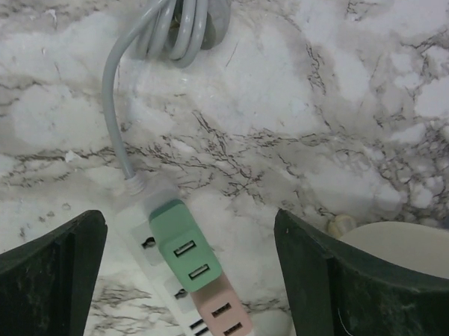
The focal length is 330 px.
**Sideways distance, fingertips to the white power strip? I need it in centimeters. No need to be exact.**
Left 4 centimetres.

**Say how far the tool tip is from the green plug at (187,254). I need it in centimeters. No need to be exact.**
About 4 centimetres.

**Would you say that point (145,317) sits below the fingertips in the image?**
Yes.

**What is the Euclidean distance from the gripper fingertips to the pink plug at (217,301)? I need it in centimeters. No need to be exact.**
About 8 centimetres.

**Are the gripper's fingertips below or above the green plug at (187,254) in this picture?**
Above.

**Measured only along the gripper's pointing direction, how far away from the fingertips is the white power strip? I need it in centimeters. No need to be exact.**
About 5 centimetres.

